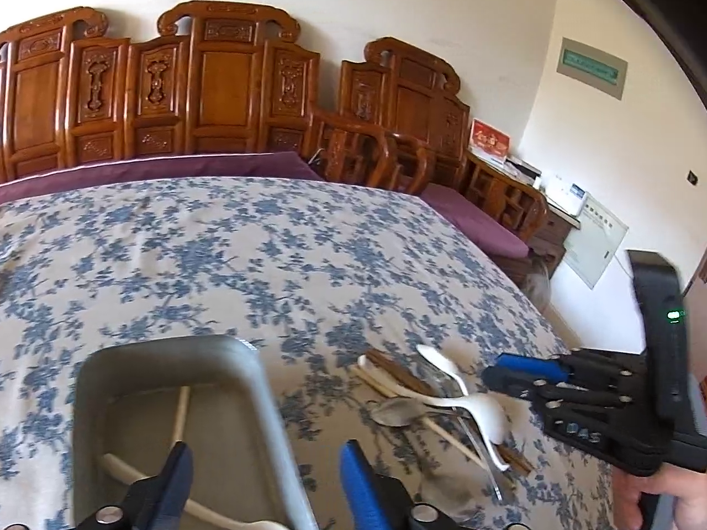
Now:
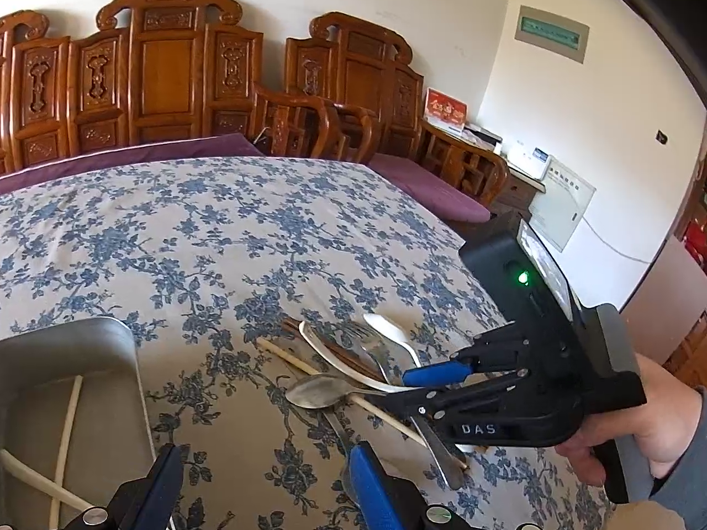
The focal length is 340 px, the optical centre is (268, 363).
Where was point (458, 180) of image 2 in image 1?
[499, 213]
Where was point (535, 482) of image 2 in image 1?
[565, 505]
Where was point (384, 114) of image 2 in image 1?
[431, 143]
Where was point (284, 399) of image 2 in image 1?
[373, 421]
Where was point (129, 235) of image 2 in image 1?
[214, 250]
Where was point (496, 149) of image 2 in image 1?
[536, 184]
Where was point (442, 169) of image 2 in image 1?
[484, 202]
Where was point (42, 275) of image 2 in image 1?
[130, 281]
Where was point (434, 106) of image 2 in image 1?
[478, 137]
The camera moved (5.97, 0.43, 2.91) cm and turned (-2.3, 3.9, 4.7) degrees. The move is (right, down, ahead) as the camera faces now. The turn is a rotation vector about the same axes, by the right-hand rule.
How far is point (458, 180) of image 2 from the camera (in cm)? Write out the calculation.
In image 1: (499, 213)
Lens distortion: too large to triangulate
Depth by eye ≈ 111.9 cm
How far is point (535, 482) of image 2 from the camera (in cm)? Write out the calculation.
In image 1: (565, 505)
Lens distortion: too large to triangulate
Depth by eye ≈ 22.1 cm
